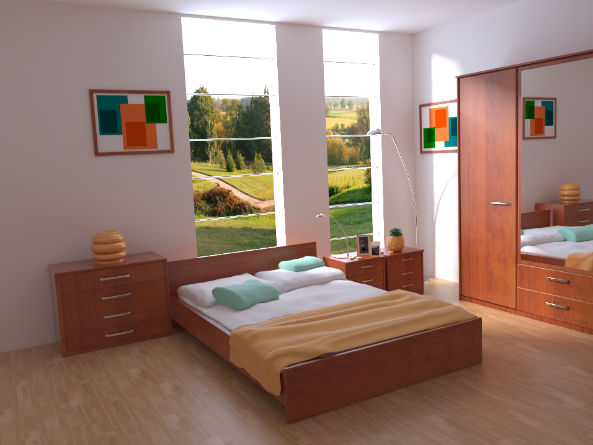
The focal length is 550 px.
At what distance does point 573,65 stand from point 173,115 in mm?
3083

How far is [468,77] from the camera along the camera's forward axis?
4676mm

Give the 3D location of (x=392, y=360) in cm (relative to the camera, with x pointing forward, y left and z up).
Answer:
(315, -55, -79)

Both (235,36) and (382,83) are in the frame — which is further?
(235,36)

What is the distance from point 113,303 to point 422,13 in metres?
3.65

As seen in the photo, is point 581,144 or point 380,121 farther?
point 380,121

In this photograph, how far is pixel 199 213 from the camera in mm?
7023

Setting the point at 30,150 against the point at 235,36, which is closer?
the point at 30,150

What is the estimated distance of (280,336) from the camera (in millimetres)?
3221

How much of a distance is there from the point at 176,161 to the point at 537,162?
2899 mm

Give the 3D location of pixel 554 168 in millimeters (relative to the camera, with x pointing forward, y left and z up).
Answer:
(4058, -1904, 398)

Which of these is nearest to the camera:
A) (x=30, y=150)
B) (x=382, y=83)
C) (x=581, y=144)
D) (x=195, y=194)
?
(x=581, y=144)

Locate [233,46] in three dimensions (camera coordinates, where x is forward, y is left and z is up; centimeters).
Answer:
(703, 80, 224)

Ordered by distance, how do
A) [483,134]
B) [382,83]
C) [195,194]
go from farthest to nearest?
[195,194] > [382,83] > [483,134]

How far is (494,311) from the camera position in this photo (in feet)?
15.1

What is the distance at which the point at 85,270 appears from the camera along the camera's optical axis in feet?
13.1

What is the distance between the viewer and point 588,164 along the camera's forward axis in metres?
3.83

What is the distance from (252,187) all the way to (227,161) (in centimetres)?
48

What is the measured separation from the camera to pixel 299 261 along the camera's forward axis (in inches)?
187

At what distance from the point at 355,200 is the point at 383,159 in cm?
194

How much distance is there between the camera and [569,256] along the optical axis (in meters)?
4.02

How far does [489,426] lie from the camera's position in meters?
2.71

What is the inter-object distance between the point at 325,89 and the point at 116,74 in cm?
362
